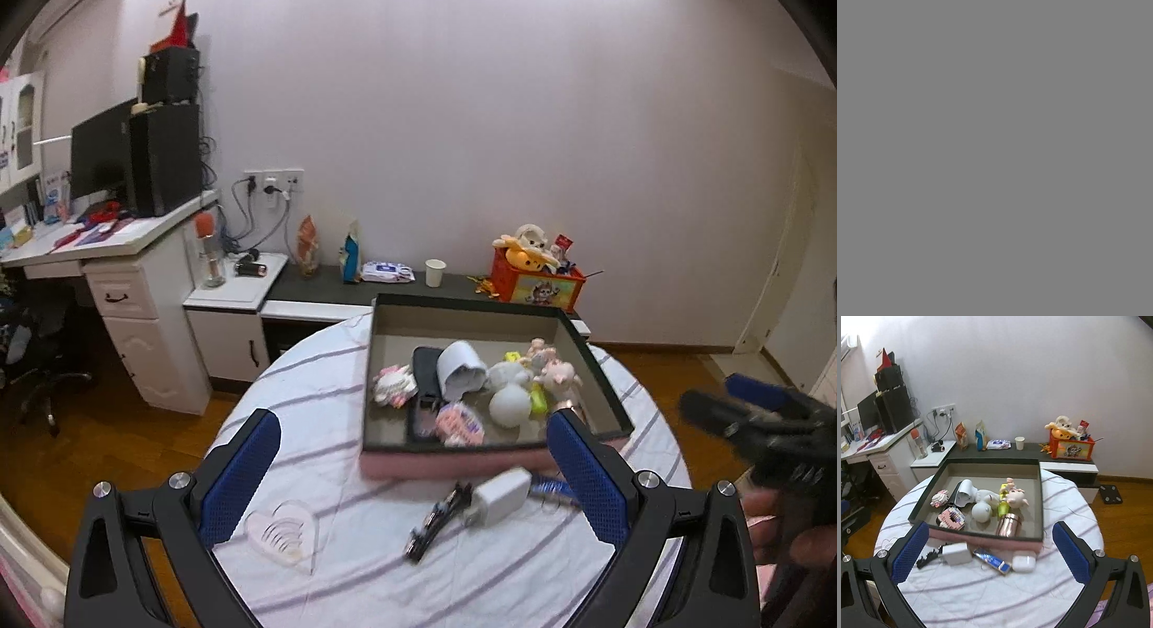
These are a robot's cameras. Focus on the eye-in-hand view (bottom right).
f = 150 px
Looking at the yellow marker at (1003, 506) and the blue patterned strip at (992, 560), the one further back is the yellow marker.
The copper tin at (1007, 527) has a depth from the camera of 10.2 inches.
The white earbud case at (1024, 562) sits 8.8 inches from the camera.
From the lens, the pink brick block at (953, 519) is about 11.6 inches away.
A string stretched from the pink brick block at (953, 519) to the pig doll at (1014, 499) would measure 5.4 inches.
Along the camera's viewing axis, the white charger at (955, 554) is 9.2 inches out.
